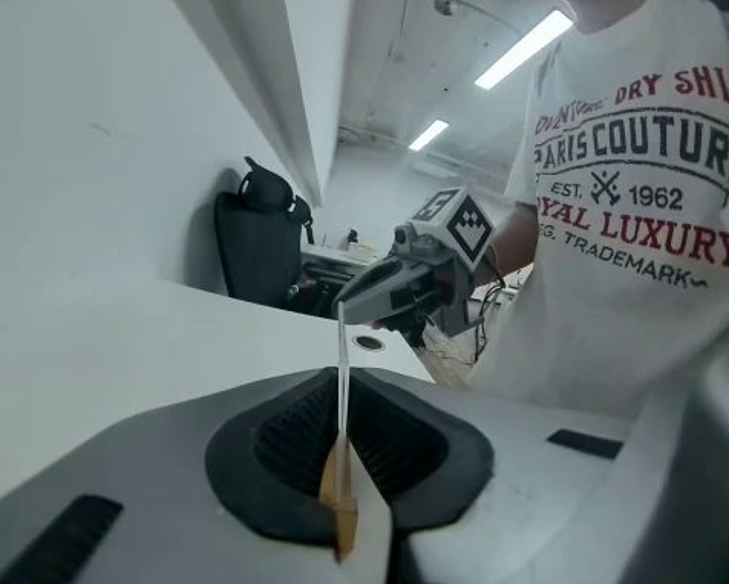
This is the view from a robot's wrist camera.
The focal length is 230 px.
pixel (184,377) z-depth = 23.2 centimetres
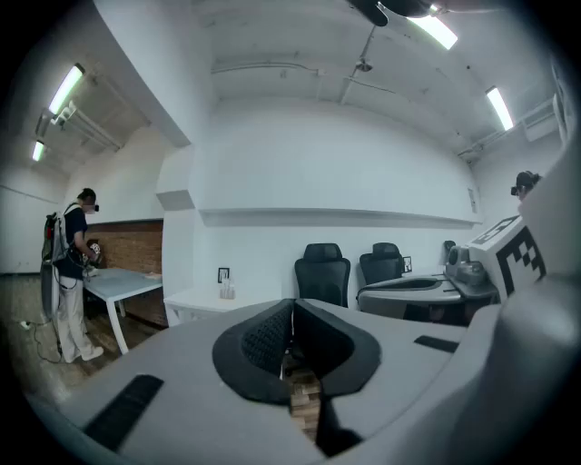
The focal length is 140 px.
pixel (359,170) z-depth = 137.2 centimetres
